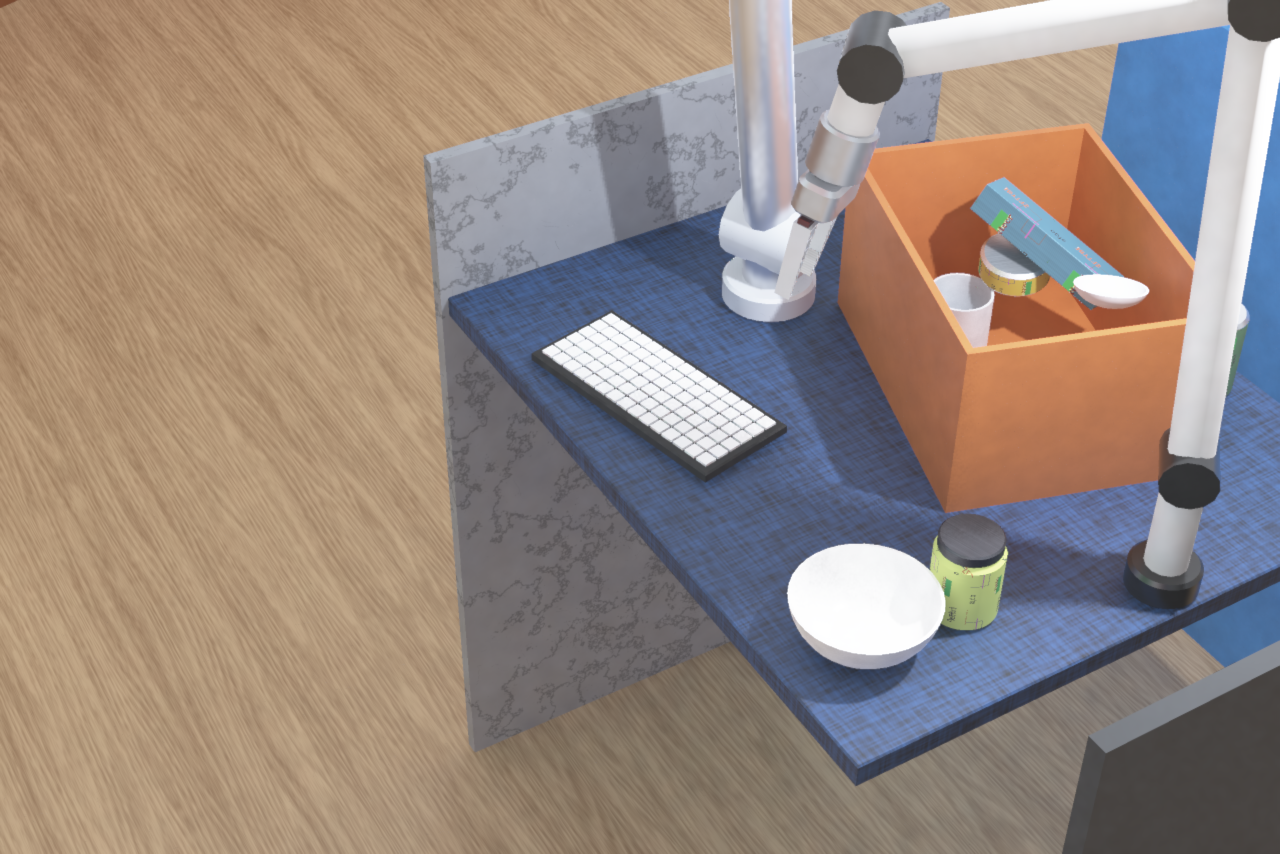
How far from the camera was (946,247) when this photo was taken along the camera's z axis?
2.427 meters

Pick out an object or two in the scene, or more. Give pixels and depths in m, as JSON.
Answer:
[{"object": "box", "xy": [1039, 236], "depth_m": 2.267}, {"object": "bowl", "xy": [865, 605], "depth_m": 2.037}]

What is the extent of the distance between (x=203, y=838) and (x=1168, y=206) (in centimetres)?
169.7

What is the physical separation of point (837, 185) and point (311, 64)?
3020 millimetres

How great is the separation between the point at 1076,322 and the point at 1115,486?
30.2 cm

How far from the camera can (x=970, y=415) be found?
207.1 cm

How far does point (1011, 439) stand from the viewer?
6.912 feet

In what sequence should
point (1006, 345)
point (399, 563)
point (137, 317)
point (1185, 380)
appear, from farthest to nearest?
point (137, 317)
point (399, 563)
point (1006, 345)
point (1185, 380)

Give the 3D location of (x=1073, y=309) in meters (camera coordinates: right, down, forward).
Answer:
(0.539, -0.146, 2.441)

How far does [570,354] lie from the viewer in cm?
234.4

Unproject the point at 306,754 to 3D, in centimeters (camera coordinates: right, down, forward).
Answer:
(-50.9, 50.0, 300.0)

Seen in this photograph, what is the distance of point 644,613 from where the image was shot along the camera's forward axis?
302.8 cm

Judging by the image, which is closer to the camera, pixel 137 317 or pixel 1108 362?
pixel 1108 362

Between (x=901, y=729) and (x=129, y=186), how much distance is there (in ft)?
9.148

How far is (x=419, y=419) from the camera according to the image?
3.617 meters

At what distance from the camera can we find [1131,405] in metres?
2.115

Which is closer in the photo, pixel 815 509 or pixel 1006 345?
pixel 1006 345

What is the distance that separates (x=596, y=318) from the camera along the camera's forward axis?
2.404 m
